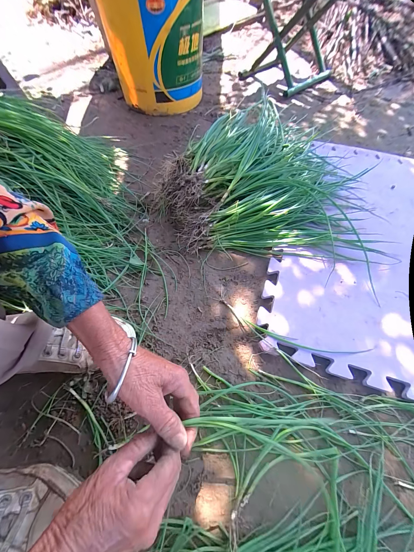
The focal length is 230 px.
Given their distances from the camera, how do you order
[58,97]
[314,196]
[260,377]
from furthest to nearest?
1. [58,97]
2. [314,196]
3. [260,377]

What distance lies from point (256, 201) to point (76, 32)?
52.31 inches

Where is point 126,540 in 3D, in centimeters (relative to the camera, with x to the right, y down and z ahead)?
(-6.4, 20.9, 17.8)

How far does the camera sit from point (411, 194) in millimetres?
511

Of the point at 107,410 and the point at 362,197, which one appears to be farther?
the point at 362,197

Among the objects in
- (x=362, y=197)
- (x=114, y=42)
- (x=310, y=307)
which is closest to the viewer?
(x=310, y=307)

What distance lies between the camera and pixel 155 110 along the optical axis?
70.4 cm

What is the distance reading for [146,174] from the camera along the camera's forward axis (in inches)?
23.19

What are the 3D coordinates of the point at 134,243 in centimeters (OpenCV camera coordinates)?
(-15.8, -7.0, 49.1)

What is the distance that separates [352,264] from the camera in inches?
17.09

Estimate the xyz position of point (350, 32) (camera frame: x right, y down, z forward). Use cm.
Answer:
(56.7, -96.2, 89.1)

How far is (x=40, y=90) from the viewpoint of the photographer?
78.4 cm

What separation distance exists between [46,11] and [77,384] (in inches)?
64.37

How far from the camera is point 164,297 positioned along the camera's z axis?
42.7 centimetres

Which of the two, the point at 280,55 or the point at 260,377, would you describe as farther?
the point at 280,55

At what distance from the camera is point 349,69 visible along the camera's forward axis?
798 mm

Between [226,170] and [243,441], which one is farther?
[226,170]

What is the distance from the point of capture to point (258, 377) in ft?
1.181

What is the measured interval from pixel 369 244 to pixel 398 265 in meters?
0.065

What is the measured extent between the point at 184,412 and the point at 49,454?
233 mm

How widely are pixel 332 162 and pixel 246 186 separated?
0.828 ft

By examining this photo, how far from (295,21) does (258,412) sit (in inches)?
39.05

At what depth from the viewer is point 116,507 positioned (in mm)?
183
